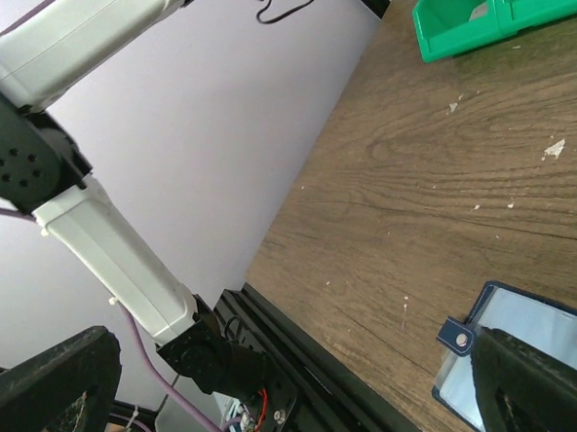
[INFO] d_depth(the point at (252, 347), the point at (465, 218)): 19.4 centimetres.
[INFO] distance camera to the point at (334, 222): 55.7 centimetres.
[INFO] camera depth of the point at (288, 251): 63.3 centimetres.
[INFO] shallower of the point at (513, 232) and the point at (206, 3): The point at (513, 232).
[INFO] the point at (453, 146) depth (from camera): 42.3 centimetres.
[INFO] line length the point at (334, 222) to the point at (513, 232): 27.3 centimetres.
